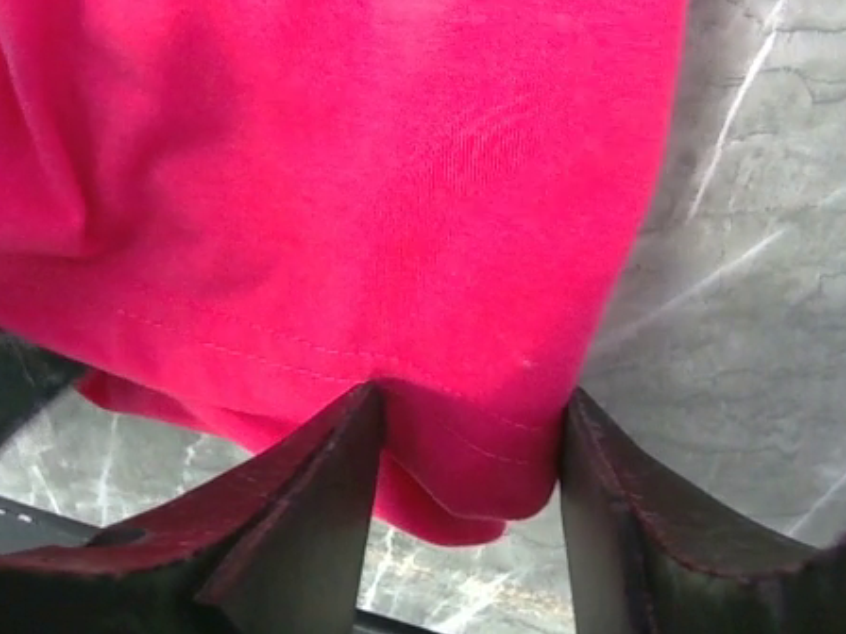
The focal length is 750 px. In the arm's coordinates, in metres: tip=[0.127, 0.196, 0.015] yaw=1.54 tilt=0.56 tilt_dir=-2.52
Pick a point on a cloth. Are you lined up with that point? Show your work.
Cloth: at (270, 136)
Where the gripper would land: (466, 405)
Error right in the picture ≈ -0.039 m
Error up in the picture ≈ 0.051 m
Picture right, in the arm's axes = (cos(yaw), sin(yaw)) = (cos(1.54), sin(1.54)) = (0.031, 1.000)
Picture up, in the arm's axes = (-sin(yaw), cos(yaw)) = (-1.000, 0.031)
Move = error right × picture right + error up × picture up = -0.039 × (0.031, 1.000) + 0.051 × (-1.000, 0.031) = (-0.052, -0.037) m
Target = tip + move = (0.127, 0.196) + (-0.052, -0.037) = (0.075, 0.159) m
Distance to move = √((-0.052)² + (-0.037)²) = 0.064 m
Lined up (within 0.02 m)? 0.064 ≥ 0.02, so no
